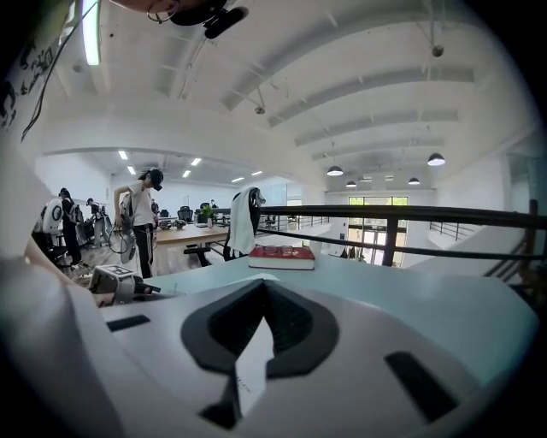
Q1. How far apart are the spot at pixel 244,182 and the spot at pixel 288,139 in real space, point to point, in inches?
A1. 115.2 in

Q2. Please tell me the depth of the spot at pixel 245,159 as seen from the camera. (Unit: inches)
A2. 135.1 in

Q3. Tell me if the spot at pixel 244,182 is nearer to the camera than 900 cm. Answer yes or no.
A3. yes

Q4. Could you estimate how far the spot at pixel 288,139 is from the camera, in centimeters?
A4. 453.8 cm

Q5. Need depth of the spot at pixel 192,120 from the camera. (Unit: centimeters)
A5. 236.6 cm

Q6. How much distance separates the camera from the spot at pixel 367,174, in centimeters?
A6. 504.6 cm

